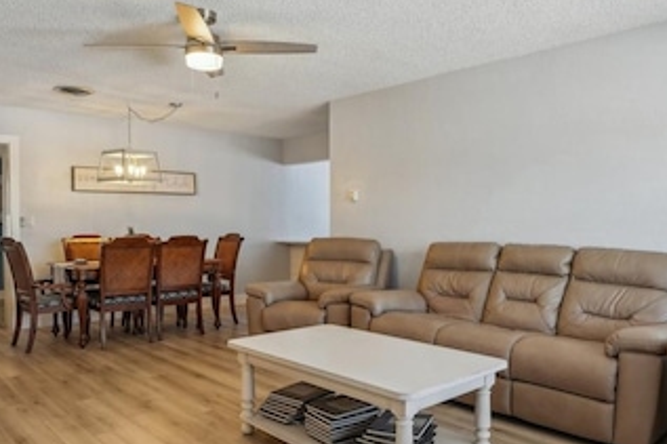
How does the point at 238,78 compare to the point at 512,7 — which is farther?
the point at 238,78

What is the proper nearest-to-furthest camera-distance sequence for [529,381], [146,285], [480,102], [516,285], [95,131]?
1. [529,381]
2. [516,285]
3. [480,102]
4. [146,285]
5. [95,131]

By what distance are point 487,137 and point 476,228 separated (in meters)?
0.70

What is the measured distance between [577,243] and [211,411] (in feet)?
8.46

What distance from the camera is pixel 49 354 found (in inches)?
184

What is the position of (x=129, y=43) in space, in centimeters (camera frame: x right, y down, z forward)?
(-131, -115, 374)

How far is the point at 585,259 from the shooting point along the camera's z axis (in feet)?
10.9

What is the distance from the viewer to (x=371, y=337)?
9.82 feet

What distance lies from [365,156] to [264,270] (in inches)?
123

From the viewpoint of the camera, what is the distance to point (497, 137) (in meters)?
4.12

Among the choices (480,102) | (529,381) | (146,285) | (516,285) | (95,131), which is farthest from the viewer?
(95,131)

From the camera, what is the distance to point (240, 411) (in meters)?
3.12

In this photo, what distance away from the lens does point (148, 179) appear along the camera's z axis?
6.34 metres

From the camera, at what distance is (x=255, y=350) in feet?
8.88

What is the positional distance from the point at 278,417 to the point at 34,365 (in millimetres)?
2575

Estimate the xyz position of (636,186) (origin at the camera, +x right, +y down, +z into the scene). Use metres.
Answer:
(1.90, -0.22, 3.35)

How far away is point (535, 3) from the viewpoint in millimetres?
2967

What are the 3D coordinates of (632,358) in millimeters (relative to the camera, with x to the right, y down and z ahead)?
(1406, 645, 2485)

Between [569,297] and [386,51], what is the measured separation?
2.06 metres

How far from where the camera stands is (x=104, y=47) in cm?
367

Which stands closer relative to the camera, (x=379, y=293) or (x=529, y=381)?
(x=529, y=381)

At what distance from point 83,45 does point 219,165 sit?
3.57 meters

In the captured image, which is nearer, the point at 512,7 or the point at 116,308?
the point at 512,7
